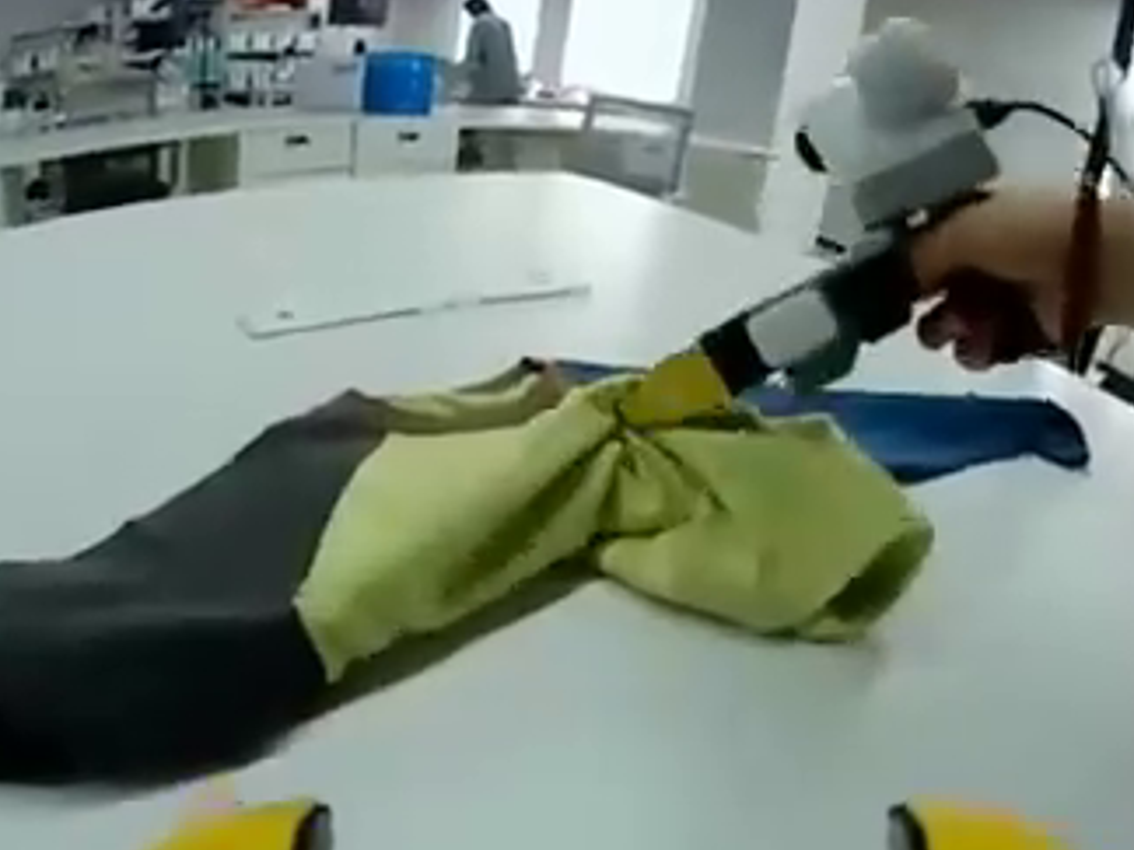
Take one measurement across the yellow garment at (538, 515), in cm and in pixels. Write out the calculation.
Physical size ~ 22.4 cm
Edge pixels: (325, 532), (898, 489)
Size in the image = sqrt((898 - 325)**2 + (532 - 489)**2) = 575 px
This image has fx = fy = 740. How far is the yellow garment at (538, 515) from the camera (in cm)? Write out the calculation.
Distance = focal length * physical size / size in the image = 740 * 22.4 / 575 = 28.8 cm
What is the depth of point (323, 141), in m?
2.104
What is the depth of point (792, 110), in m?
3.879
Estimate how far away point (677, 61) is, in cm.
471.0
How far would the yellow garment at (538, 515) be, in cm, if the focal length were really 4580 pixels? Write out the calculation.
Distance = focal length * physical size / size in the image = 4580 * 22.4 / 575 = 178.4 cm
